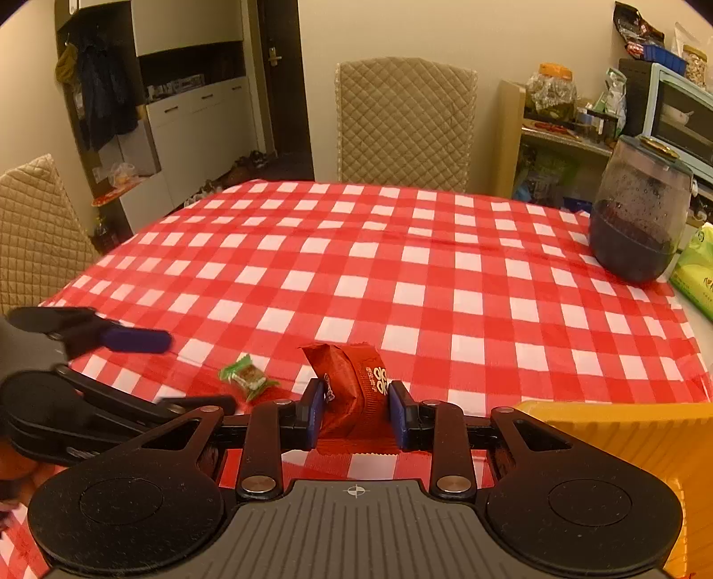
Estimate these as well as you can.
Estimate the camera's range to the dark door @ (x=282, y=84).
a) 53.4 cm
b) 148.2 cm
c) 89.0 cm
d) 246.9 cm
d
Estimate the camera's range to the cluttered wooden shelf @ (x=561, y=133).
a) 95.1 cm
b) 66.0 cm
b
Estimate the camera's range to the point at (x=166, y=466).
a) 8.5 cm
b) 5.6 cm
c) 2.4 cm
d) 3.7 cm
b
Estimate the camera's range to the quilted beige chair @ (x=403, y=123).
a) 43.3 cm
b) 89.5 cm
b
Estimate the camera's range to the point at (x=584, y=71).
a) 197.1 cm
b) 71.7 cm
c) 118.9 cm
b
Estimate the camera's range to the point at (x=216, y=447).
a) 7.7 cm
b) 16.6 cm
a
